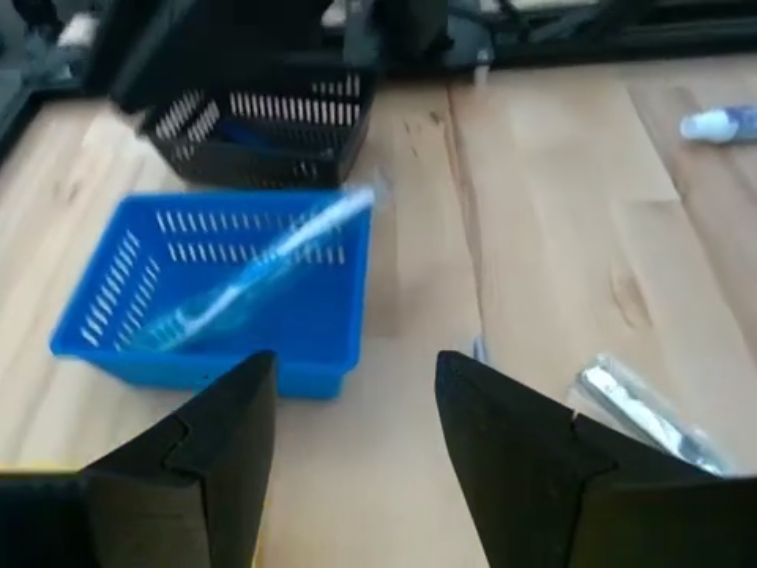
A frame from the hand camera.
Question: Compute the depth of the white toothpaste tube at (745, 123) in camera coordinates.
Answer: Looking through the camera, the white toothpaste tube at (745, 123) is about 34.4 cm away.

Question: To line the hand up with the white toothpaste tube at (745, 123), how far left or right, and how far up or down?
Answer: For a straight-on approach to the white toothpaste tube at (745, 123), shift the end effector 28.3 cm right and 4.3 cm up.

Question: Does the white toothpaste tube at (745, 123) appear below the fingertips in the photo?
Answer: No.

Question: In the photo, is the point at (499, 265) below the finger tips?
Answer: No.

